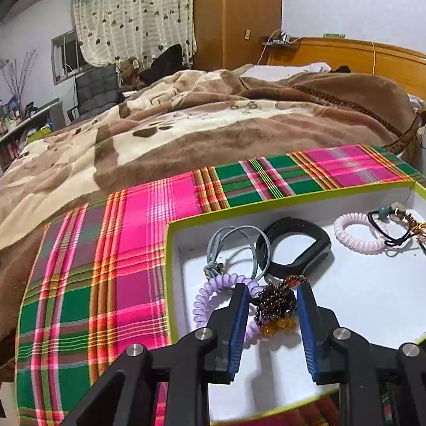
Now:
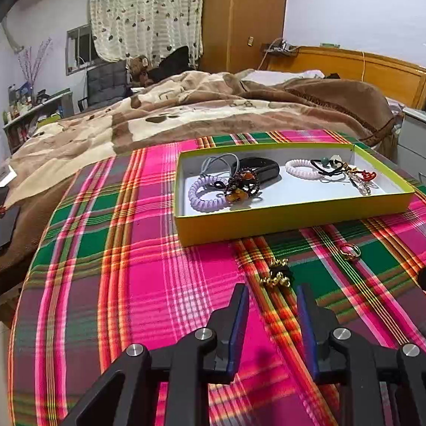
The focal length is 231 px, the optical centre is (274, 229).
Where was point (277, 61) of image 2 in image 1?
[277, 54]
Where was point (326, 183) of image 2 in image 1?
[394, 257]
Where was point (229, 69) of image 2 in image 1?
[226, 65]
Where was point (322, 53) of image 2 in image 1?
[326, 44]
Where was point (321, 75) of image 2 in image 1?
[328, 68]
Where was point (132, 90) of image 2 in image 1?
[124, 94]
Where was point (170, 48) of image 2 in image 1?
[161, 48]
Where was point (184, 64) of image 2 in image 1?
[178, 63]
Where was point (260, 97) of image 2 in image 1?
[265, 96]
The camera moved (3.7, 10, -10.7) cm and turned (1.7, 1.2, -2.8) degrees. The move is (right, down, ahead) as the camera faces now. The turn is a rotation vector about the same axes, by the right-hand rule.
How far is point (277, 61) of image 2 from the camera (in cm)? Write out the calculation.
Same point in image 1: (277, 54)
Lens distortion: too large to triangulate
Depth by eye ~ 167.8 cm
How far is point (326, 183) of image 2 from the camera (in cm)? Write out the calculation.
Same point in image 1: (394, 257)
Lens distortion: too large to triangulate
Depth by eye ~ 30.2 cm
